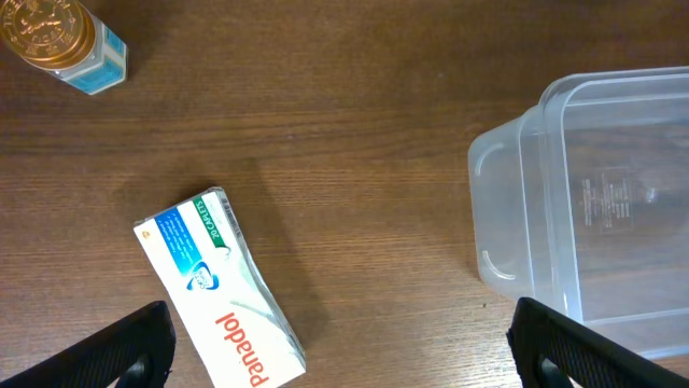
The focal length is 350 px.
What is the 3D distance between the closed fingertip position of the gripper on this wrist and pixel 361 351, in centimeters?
16.1

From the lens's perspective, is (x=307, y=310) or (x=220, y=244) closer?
(x=220, y=244)

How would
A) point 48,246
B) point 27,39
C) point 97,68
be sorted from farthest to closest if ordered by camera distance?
1. point 48,246
2. point 97,68
3. point 27,39

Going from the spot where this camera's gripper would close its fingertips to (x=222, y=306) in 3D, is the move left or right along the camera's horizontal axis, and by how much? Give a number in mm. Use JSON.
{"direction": "left", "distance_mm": 68}

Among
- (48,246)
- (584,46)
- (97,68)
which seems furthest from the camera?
(584,46)

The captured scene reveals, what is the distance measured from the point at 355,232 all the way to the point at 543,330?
0.540 feet

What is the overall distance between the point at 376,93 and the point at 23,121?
22.5 centimetres

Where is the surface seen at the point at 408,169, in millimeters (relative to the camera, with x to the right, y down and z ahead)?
(44, -18, 247)

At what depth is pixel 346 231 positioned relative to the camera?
0.240 m

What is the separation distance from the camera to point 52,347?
0.212 meters

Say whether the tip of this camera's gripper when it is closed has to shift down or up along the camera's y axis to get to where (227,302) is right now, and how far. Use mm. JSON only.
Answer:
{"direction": "down", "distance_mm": 26}

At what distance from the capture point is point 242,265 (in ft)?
0.646

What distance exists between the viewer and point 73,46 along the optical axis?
0.575 ft

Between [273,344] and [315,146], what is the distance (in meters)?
0.127

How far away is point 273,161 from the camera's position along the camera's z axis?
234mm

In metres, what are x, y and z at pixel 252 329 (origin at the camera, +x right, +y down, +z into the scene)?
(-0.053, 0.076, 0.197)

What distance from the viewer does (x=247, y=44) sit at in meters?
0.235

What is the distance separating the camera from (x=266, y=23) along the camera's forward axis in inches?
9.35

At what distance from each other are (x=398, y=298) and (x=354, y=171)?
3.65 inches

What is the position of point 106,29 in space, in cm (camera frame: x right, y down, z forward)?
(-13.4, -9.2, 19.3)

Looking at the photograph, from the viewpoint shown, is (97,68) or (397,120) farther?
(397,120)

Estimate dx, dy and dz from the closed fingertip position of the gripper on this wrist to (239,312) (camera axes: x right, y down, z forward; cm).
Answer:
(-5.9, 3.2, 10.0)

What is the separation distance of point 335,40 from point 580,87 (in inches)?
6.10

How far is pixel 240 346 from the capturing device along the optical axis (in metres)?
0.195

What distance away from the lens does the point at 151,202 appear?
223 millimetres

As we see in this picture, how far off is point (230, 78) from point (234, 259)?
121 millimetres
